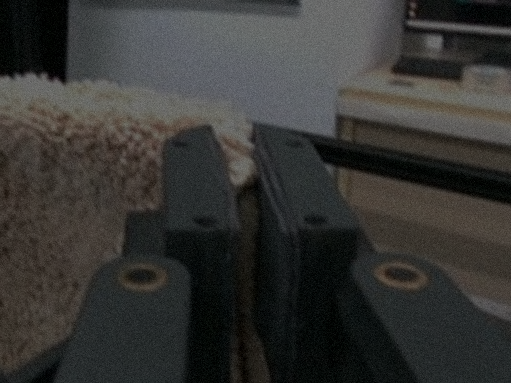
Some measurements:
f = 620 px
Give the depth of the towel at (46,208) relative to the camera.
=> 0.5 ft.
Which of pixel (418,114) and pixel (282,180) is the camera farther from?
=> Pixel (418,114).
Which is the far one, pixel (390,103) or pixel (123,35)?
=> Pixel (123,35).
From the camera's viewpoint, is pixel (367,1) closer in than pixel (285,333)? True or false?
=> False.
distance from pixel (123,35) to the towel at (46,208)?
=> 4.9 ft.
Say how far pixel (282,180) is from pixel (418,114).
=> 4.0 ft.
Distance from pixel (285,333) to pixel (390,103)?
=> 4.2 ft.
